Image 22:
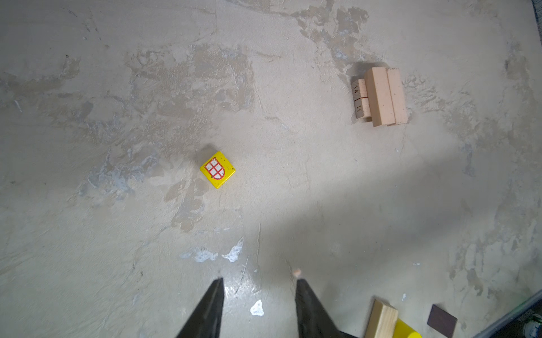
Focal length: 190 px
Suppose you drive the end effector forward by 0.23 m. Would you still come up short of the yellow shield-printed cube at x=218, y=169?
no
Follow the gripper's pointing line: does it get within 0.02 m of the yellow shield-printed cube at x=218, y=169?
no
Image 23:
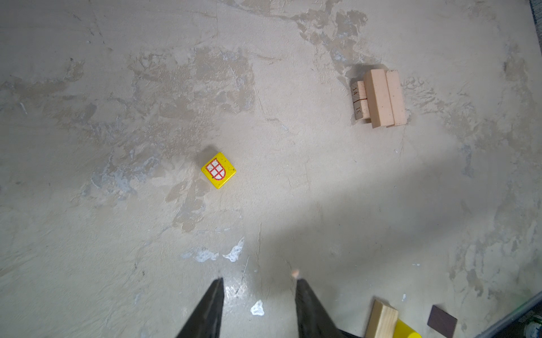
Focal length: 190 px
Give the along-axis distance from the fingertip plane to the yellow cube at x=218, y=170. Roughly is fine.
Approx. 0.13 m.
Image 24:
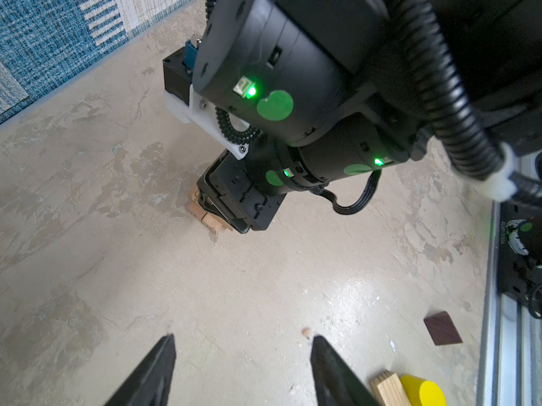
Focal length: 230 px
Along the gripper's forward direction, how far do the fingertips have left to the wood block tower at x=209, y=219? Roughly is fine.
About 0.20 m, forward only.
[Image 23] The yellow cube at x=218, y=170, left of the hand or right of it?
Left for the yellow cube at x=218, y=170.
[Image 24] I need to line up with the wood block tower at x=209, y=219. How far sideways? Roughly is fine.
That's 0.04 m to the left.
